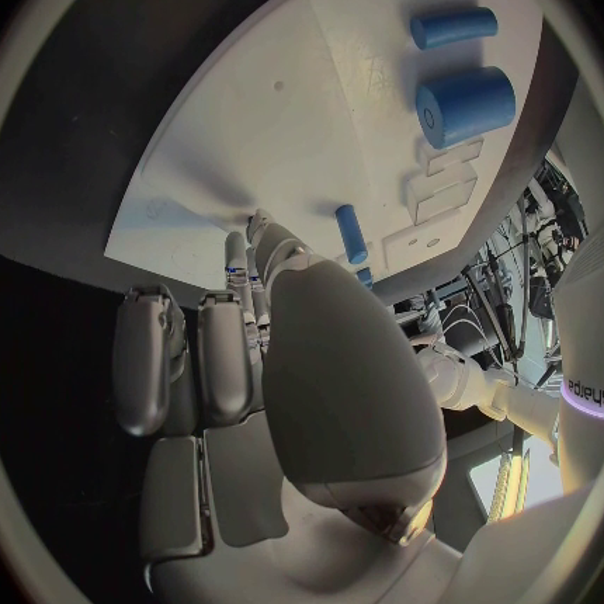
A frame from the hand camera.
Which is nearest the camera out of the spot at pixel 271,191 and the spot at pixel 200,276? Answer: Going with the spot at pixel 271,191.
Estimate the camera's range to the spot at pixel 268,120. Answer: The depth is 0.085 metres.
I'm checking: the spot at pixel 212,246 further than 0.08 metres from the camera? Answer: Yep
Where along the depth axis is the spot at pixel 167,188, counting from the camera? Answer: Close to 0.096 metres.
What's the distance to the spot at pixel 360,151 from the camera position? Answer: It's 0.111 metres away.
